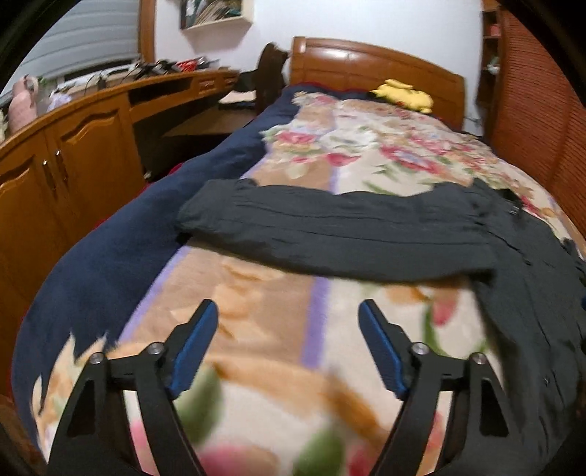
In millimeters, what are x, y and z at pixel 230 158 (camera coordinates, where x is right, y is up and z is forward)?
(-104, 159, 384)

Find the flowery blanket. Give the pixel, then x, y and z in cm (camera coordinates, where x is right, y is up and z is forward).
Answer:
[278,304], at (-0.7, -4.6, 17.4)

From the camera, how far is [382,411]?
0.349ft

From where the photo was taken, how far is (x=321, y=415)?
108 millimetres

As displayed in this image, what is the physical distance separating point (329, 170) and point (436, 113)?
156.0cm

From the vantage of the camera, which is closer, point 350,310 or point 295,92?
point 350,310

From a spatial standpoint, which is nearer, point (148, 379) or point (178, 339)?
point (148, 379)

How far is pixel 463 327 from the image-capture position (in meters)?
0.15

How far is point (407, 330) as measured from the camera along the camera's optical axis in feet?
0.51

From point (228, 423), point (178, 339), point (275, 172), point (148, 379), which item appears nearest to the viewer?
point (148, 379)

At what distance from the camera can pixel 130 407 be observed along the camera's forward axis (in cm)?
9.7

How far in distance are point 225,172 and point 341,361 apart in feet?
1.04

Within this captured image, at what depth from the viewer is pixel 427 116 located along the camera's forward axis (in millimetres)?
1046

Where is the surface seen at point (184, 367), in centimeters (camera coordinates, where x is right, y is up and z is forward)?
(-3.8, -4.5, 6.9)

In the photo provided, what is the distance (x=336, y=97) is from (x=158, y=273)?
1377 millimetres

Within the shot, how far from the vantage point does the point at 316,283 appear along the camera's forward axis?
0.624 ft

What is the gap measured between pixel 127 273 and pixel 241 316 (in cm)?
12.0

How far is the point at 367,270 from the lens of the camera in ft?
0.64
